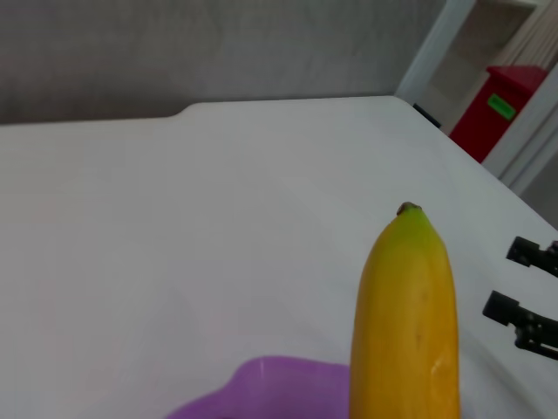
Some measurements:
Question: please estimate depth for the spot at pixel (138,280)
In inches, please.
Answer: approx. 17.6 in

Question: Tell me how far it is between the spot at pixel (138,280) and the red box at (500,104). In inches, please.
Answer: approx. 65.4 in

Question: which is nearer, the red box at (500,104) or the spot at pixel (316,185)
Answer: the spot at pixel (316,185)

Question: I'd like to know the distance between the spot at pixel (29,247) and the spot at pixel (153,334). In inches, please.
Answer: approx. 5.0 in

